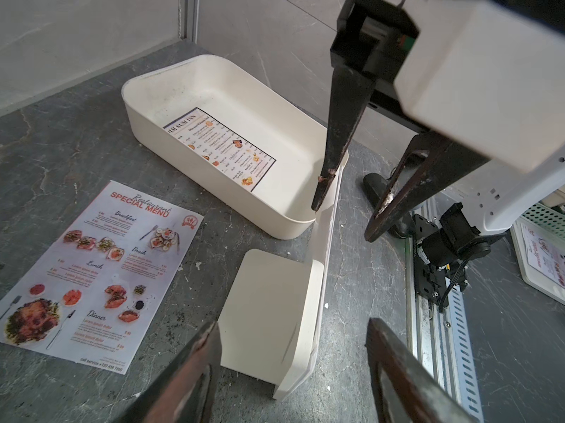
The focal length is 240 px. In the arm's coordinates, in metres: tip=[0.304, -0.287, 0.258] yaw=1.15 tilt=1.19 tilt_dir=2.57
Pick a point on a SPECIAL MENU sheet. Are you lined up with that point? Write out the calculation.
SPECIAL MENU sheet: at (78, 310)
Where the gripper would land, going straight down: (221, 385)
Offset right in the picture ≈ -0.165 m
Offset up in the picture ≈ 0.060 m
Picture right, in the arm's axes = (cos(yaw), sin(yaw)) = (cos(1.15), sin(1.15)) = (0.408, 0.913)
Picture up, in the arm's axes = (-sin(yaw), cos(yaw)) = (-0.913, 0.408)
Move = offset right × picture right + offset up × picture up = -0.165 × (0.408, 0.913) + 0.060 × (-0.913, 0.408) = (-0.122, -0.126) m
Goal = tip + move = (0.304, -0.287) + (-0.122, -0.126) = (0.182, -0.413) m
Length of the move = √((-0.122)² + (-0.126)²) = 0.175 m
Lined up (within 0.02 m)? 0.175 ≥ 0.02, so no
